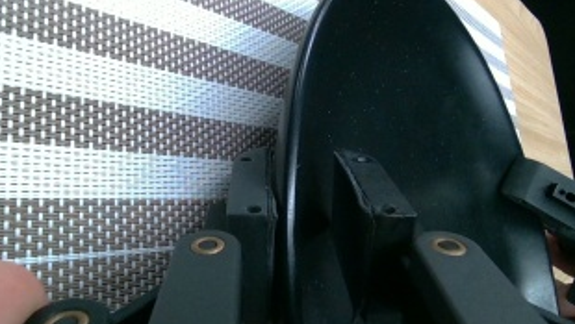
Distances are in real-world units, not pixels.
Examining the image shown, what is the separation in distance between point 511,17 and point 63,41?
40.9 centimetres

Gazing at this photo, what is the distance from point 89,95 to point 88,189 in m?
0.022

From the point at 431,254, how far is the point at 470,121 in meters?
0.166

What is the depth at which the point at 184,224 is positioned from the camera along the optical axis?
0.101 metres

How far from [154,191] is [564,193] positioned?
211mm

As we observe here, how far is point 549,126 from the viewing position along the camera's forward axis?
419 millimetres

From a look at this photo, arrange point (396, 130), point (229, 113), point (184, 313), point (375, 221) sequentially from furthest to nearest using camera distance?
point (396, 130), point (229, 113), point (375, 221), point (184, 313)

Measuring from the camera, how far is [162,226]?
3.81 inches

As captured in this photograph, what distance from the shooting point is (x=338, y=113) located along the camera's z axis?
5.39 inches

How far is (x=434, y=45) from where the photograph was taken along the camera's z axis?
0.190 m

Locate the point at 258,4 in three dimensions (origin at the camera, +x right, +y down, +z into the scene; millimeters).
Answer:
(-10, -53, 135)

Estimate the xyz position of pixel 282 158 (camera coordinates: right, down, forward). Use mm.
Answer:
(-1, -1, 82)

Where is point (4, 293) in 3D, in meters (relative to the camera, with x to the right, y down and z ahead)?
(-0.041, 0.019, 0.056)

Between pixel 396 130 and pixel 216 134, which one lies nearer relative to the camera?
pixel 216 134

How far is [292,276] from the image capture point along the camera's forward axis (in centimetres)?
7.5

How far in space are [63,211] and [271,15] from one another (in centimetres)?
9.4

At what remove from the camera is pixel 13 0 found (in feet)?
0.263

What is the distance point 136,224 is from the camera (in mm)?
92

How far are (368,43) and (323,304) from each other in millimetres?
103

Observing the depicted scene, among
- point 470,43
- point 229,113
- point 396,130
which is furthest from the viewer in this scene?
point 470,43

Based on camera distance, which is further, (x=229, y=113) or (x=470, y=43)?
(x=470, y=43)

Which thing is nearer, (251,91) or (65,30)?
(65,30)

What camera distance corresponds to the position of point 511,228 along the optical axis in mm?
223
